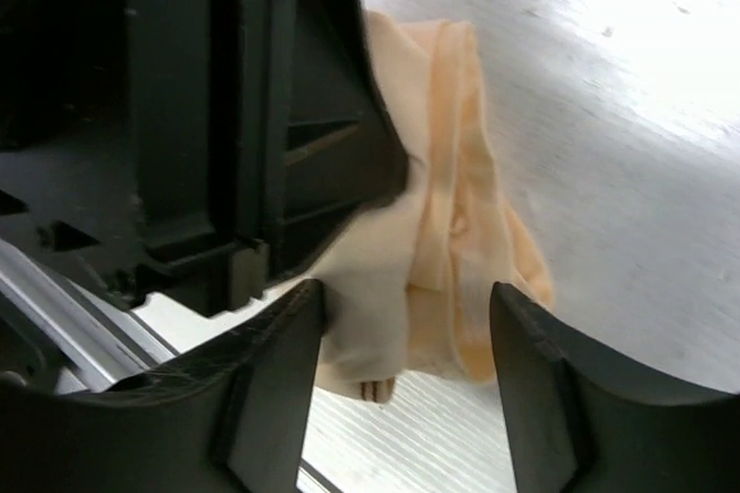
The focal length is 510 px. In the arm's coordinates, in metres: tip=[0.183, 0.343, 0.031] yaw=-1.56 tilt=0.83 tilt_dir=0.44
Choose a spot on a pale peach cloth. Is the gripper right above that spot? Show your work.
Pale peach cloth: at (408, 276)
Spot straight below the gripper: (401, 282)
Offset right in the picture: about 0.000 m
Offset up in the picture: about 0.000 m
Picture right, in the arm's axes = (cos(yaw), sin(yaw)) = (cos(-1.56), sin(-1.56)) = (0.011, -1.000)
Picture up, in the arm's axes = (-sin(yaw), cos(yaw)) = (1.000, 0.011)
Move = offset right * picture right + offset up * picture up = 0.000 * (0.011, -1.000) + 0.000 * (1.000, 0.011) = (0.000, 0.000) m
Goal = tip + move = (0.183, 0.343) + (0.000, 0.000) = (0.183, 0.343) m
Length of the move = sqrt(0.000^2 + 0.000^2) = 0.000 m
Lined up (within 0.02 m)? 0.000 < 0.02, so yes
